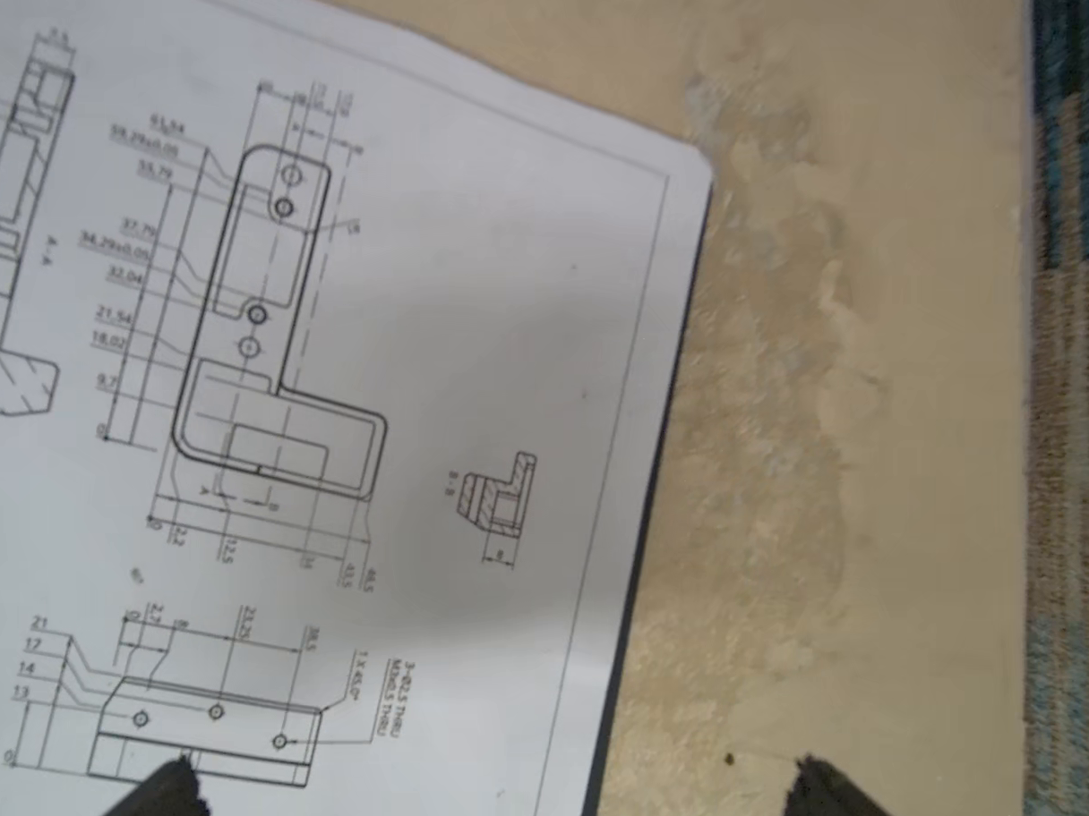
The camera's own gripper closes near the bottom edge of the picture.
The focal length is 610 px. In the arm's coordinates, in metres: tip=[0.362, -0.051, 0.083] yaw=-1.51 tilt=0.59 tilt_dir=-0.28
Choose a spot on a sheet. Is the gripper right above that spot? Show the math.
Sheet: pixel (168, 314)
Where the gripper would land: (437, 698)
Offset right in the image ≈ -0.064 m
Offset up in the image ≈ 0.086 m
Image right, in the arm's axes = (cos(yaw), sin(yaw)) = (cos(-1.51), sin(-1.51)) = (0.061, -0.998)
Image up, in the arm's axes = (-sin(yaw), cos(yaw)) = (0.998, 0.061)
Move = offset right · image right + offset up · image up = -0.064 · (0.061, -0.998) + 0.086 · (0.998, 0.061) = (0.082, 0.069) m
New position = tip + move = (0.362, -0.051) + (0.082, 0.069) = (0.444, 0.018) m
Length of the move = √(0.082² + 0.069²) = 0.107 m
Lined up (within 0.02 m)? 0.107 ≥ 0.02, so no
